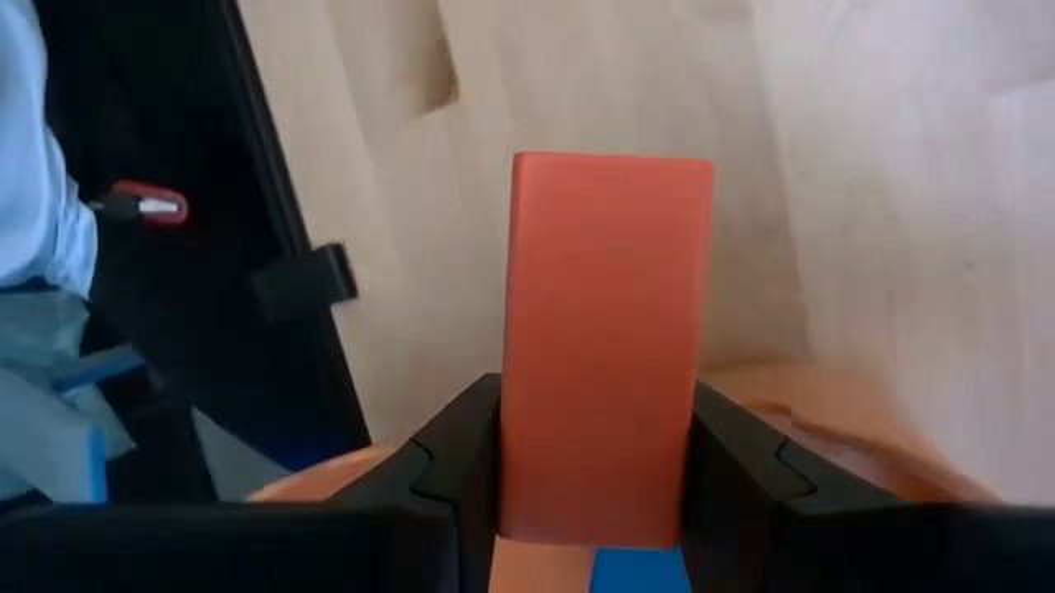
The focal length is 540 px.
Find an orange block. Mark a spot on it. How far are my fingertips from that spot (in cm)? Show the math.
Where the fingertips would meet: at (581, 392), depth ≈ 10.9 cm
Orange block: at (610, 233), depth ≈ 7.9 cm
Ahead = object depth - fingertip depth = 7.9 - 10.9 = -3.0 cm
Right of the fingertips ≈ 0.1 cm
Down from the fingertips ≈ -2.9 cm
Total distance = √(ahead² + right² + down²) = √((-3.0)² + 0.1² + (-2.9)²) = 4.2 cm
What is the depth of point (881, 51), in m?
0.14
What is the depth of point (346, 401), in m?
0.25
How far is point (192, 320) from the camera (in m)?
0.29
